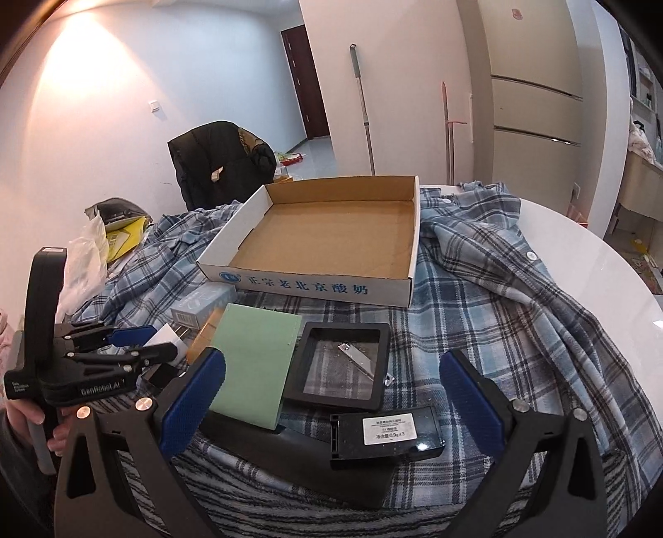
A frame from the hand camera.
the surface at <423, 219> camera depth (centimetres): 30
the surface at <310, 161> camera depth (centimetres): 304
the surface at <316, 90> camera depth (centimetres): 341
the surface at <247, 318> camera depth (centimetres): 21
